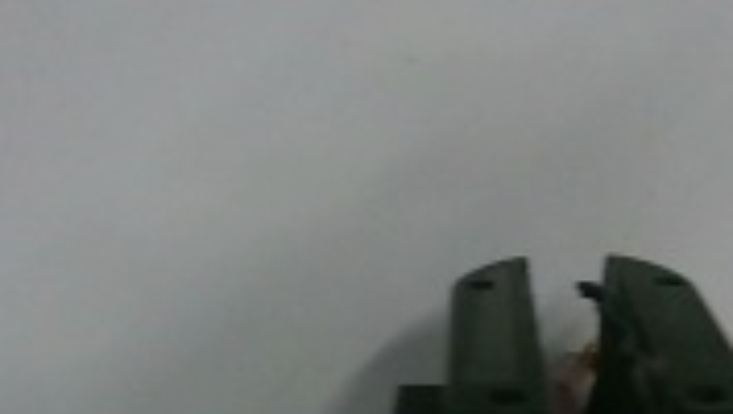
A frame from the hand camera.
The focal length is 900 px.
Input: Quick one: depth of point (556, 316)?
Output: 11.5 centimeters
Input: Quick one: depth of point (22, 407)?
Output: 11.8 centimeters
Input: Quick one: depth of point (528, 287)?
Output: 9.2 centimeters
Input: Quick one: depth of point (548, 175)?
Output: 12.6 centimeters
Input: Quick one: depth of point (519, 358)?
Output: 8.0 centimeters
Input: Quick one: depth of point (465, 155)?
Output: 12.9 centimeters
Input: i need the depth for point (113, 134)
Output: 13.8 centimeters
